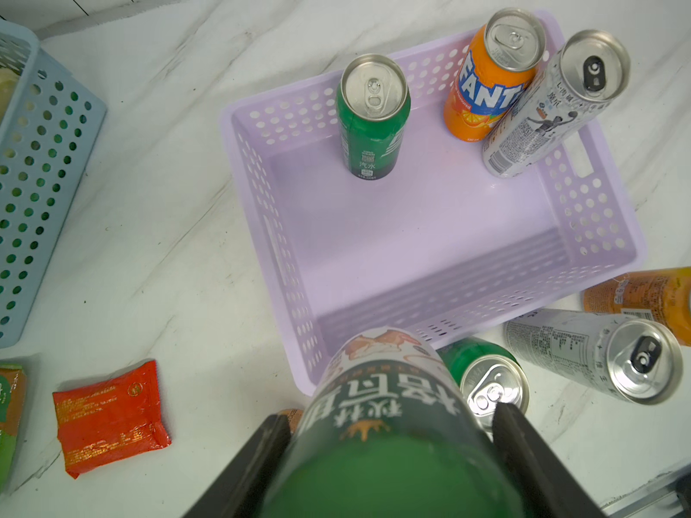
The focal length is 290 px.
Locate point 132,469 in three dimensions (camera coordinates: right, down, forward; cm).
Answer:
(-21.8, 20.4, 32.4)

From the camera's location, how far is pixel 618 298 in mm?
262

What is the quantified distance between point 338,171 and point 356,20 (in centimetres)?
18.0

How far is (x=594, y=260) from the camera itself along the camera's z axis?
11.15 inches

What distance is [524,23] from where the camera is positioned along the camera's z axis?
0.222 metres

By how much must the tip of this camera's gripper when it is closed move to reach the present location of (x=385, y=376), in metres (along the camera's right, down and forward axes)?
(0.003, -0.019, -0.011)

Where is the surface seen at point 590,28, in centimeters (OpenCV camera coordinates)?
(30.9, -27.3, 33.8)

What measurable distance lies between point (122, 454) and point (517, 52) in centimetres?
50.4

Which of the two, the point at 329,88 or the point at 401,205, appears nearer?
the point at 329,88

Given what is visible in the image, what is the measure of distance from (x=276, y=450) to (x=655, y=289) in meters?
0.323

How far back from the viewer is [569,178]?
0.951 ft

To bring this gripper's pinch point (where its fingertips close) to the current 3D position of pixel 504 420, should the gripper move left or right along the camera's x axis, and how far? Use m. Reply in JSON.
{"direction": "right", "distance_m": 0.037}

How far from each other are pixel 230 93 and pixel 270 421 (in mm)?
370

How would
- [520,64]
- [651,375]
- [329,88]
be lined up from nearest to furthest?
[651,375] → [520,64] → [329,88]

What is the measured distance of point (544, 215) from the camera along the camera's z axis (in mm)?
323

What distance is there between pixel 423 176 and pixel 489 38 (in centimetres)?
13.5

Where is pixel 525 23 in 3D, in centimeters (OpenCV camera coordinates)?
(14.6, -17.8, 22.1)

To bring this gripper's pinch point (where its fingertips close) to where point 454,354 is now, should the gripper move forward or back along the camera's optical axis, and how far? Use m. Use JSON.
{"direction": "forward", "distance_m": 0.137}

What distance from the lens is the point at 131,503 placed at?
1.054ft

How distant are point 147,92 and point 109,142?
0.225 feet

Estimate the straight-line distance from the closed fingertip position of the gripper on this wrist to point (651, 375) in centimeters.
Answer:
21.2

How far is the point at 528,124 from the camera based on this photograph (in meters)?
0.242

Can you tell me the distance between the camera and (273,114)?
0.291 metres

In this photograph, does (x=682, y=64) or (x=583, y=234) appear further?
(x=682, y=64)

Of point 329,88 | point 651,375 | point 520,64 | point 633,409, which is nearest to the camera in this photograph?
point 651,375

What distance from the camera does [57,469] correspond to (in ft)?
1.079

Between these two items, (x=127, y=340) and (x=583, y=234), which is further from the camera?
(x=127, y=340)
